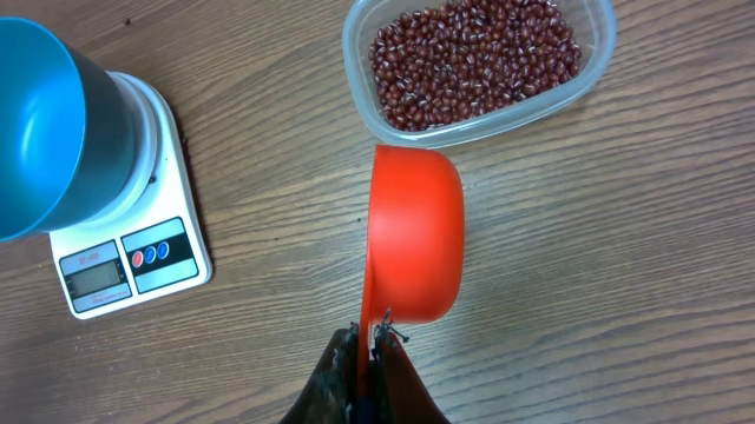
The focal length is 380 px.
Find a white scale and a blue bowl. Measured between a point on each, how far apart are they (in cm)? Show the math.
White scale: at (130, 254), depth ≈ 34.5 cm
Blue bowl: at (66, 119), depth ≈ 34.4 cm
Difference across the image ≈ 13.6 cm
Depth difference = 34.5 − 34.4 = 0.1 cm
Total distance = √(difference across the image² + depth difference²) = √(13.6² + 0.1²) = 13.6 cm
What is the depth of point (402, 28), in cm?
27.5
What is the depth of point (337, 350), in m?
0.078
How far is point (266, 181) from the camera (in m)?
0.341
